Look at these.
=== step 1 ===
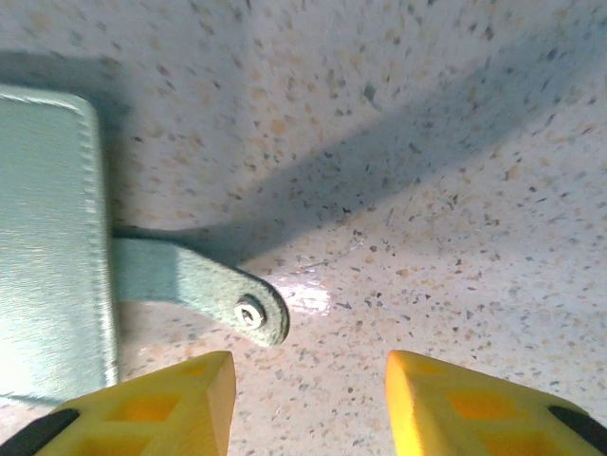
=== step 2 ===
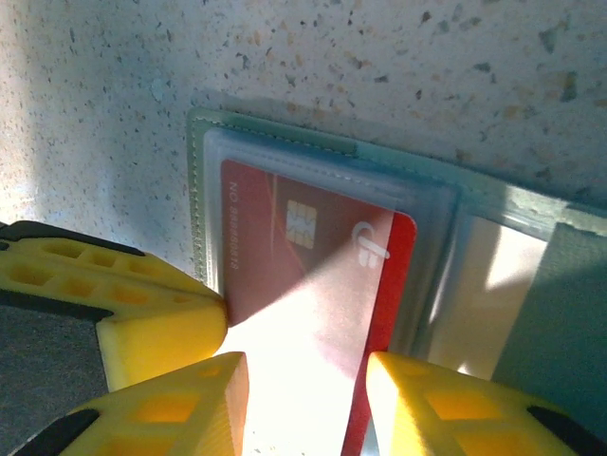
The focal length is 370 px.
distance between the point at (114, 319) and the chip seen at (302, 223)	0.05 m
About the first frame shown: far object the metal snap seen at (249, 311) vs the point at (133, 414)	The metal snap seen at (249, 311)
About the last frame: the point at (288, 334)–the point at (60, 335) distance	0.06 m
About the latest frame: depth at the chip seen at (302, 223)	0.09 m
